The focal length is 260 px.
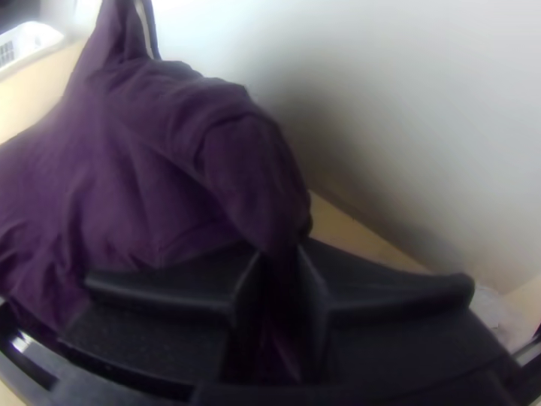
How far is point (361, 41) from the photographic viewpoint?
13.75 inches

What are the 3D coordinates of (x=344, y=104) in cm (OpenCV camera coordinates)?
(13.7, -18.0, 44.1)

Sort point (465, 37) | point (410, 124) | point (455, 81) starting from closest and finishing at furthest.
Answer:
1. point (465, 37)
2. point (455, 81)
3. point (410, 124)

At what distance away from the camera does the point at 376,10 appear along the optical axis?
301 mm

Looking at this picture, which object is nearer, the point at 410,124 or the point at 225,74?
the point at 410,124

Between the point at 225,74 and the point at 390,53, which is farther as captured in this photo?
the point at 225,74

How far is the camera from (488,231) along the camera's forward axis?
462mm

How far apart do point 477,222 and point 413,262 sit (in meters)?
0.20

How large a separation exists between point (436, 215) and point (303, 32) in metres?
0.48

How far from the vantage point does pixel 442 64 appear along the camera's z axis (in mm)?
309

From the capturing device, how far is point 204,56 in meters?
0.49

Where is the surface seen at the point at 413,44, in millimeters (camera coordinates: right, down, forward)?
(232, -250, 312)

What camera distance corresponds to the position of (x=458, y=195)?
0.45 metres

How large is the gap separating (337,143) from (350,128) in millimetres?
45

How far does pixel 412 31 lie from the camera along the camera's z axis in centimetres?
29.8

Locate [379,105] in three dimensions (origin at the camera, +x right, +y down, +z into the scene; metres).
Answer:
(0.196, -0.172, 0.412)

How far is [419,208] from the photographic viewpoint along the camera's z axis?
0.51 m

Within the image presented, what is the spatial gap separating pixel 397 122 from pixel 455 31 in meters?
0.21

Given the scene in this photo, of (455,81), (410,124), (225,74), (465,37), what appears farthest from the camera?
(225,74)

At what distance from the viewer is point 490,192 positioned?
40.3 centimetres

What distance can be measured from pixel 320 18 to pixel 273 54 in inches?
4.67

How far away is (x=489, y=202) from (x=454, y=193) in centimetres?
9.9

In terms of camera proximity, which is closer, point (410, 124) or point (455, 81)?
point (455, 81)
